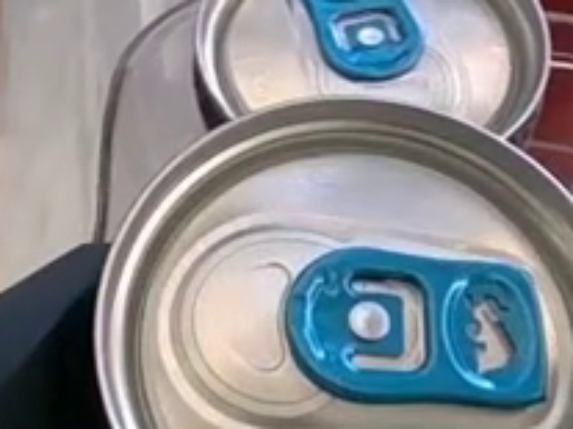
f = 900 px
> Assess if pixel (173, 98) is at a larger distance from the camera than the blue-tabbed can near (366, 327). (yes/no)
yes
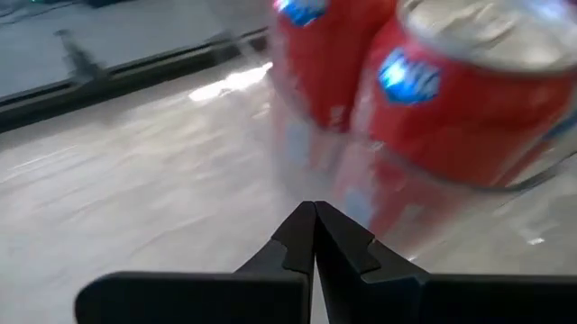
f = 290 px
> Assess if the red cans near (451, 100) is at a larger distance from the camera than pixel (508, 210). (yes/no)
no
